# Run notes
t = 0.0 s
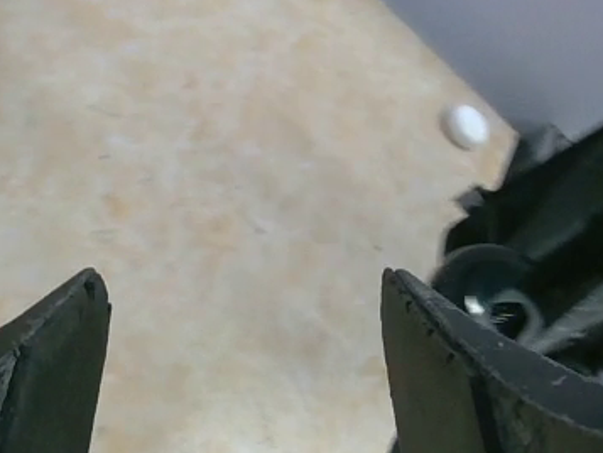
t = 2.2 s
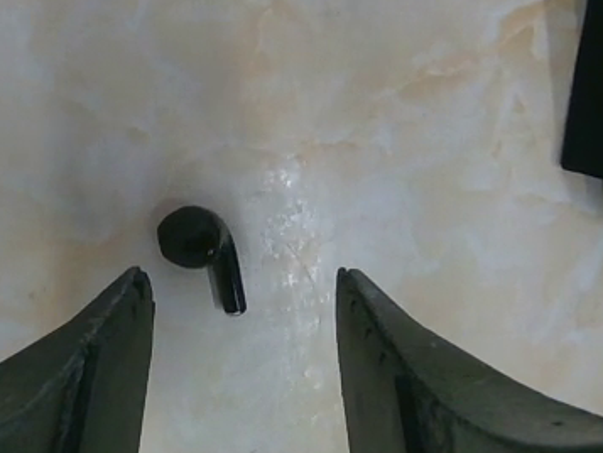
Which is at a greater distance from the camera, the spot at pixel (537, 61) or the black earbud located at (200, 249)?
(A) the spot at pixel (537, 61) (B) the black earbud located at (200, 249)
A
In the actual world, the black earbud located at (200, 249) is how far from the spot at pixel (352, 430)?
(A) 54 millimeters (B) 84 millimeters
A
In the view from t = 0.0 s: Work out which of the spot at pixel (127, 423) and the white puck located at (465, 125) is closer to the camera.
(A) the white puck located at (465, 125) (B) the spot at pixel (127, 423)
B
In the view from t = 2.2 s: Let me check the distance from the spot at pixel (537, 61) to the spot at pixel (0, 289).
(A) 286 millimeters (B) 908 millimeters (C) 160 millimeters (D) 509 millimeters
C
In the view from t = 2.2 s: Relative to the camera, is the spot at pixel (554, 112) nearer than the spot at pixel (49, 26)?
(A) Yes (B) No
B
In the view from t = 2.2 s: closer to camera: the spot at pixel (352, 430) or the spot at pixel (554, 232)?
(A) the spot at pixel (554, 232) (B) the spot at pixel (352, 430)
B
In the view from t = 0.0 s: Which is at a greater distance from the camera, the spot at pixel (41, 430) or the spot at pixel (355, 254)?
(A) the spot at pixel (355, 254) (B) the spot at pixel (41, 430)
A
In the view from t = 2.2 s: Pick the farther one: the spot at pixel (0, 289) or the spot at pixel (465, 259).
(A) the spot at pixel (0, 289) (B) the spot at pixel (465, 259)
B
